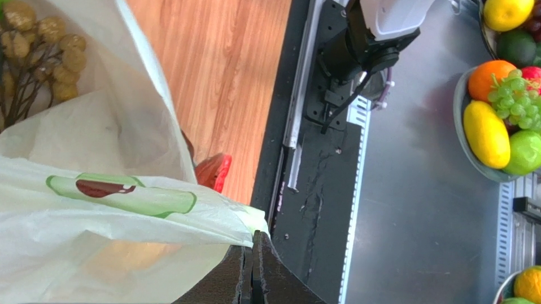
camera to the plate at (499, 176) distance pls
Estimated at 652 mm.
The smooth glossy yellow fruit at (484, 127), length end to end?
That's around 122 mm.
